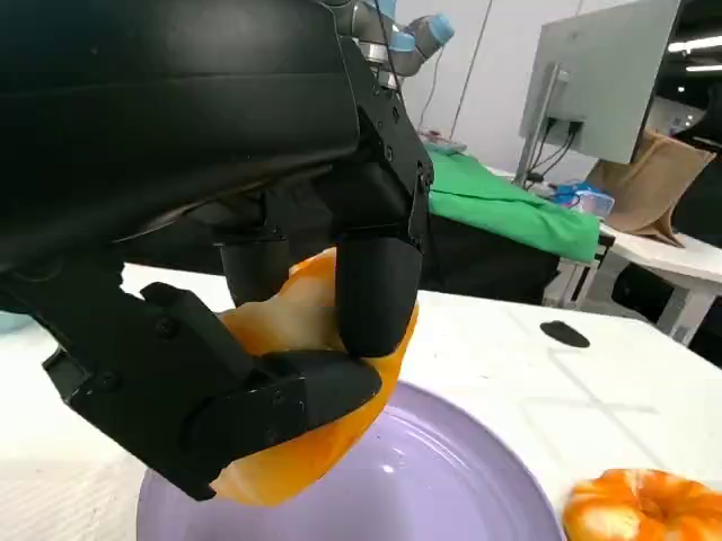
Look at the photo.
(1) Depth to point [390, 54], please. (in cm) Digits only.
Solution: 107.5
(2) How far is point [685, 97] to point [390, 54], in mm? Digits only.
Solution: 4411
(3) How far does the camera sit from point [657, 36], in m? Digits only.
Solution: 0.930
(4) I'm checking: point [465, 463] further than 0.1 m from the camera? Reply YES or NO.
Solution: YES
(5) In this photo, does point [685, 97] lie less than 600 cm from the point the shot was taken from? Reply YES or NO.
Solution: YES
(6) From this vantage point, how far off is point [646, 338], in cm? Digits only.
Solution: 59.1
